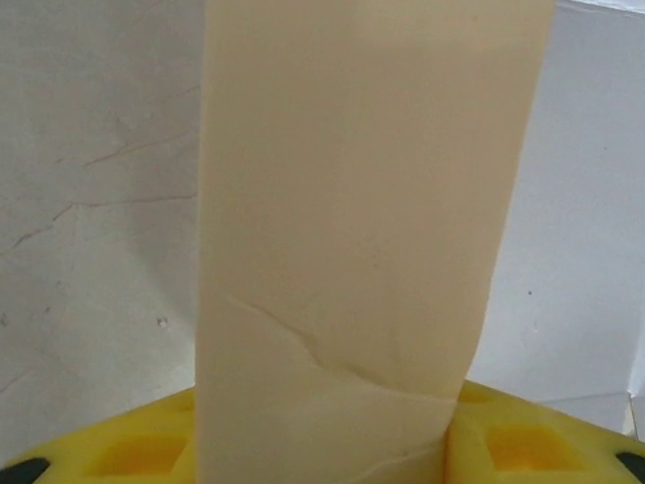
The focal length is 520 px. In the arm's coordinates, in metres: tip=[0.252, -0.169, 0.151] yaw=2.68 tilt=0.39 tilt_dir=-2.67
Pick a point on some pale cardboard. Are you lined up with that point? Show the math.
Pale cardboard: pixel (378, 20)
Spot straight below the gripper: (327, 402)
Offset right in the image ~ -0.002 m
Offset up in the image ~ 0.059 m
Image right, in the arm's axes = (cos(yaw), sin(yaw)) = (cos(2.68), sin(2.68)) = (-0.895, 0.445)
Image up, in the arm's axes = (-sin(yaw), cos(yaw)) = (-0.445, -0.895)
Move = offset right * image right + offset up * image up = -0.002 * (-0.895, 0.445) + 0.059 * (-0.445, -0.895) = (-0.024, -0.054) m
Goal = tip + move = (0.252, -0.169) + (-0.024, -0.054) = (0.228, -0.223) m
Length of the move = sqrt((-0.024)**2 + (-0.054)**2) = 0.059 m
Lined up (within 0.02 m)? 0.059 >= 0.02, so no
